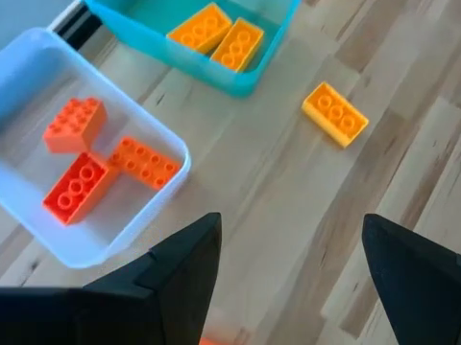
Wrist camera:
Query: Which direction, left or right from the camera's perspective, does the orange-red block at (80, 190) travel if someone pushes it directly away from the yellow-orange block at (331, 111)? Answer in JSON.
Result: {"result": "left"}
Query: If pixels are streamed from the bottom row upward, does the yellow-orange block at (331, 111) arrive before the orange-red block at (80, 190)? Answer in JSON.
Result: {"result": "no"}
Query: In a frame centered on the yellow-orange block at (331, 111) with image x pointing right, is the x coordinate of the orange-red block at (80, 190) positive or negative? Answer in JSON.
Result: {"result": "negative"}
Query: Which half of the photo, right or left, would you crop off to get rid of the part of the teal bin at (120, 15)? Answer in JSON.
Result: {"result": "left"}
